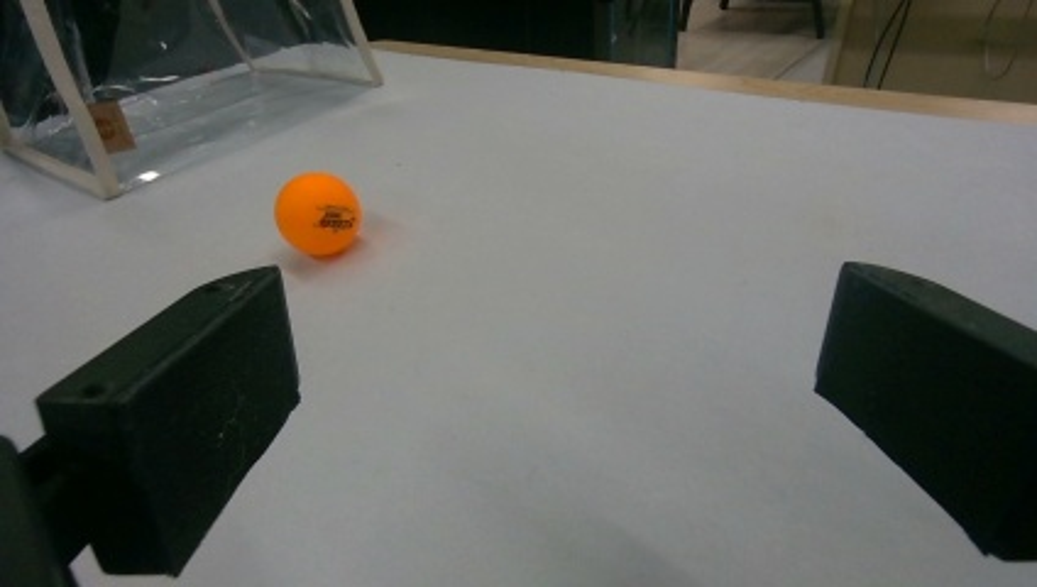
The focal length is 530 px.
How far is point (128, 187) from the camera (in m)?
0.362
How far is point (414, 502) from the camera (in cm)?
15.5
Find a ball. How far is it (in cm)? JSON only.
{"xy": [319, 214], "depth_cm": 24.7}
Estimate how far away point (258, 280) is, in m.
0.079
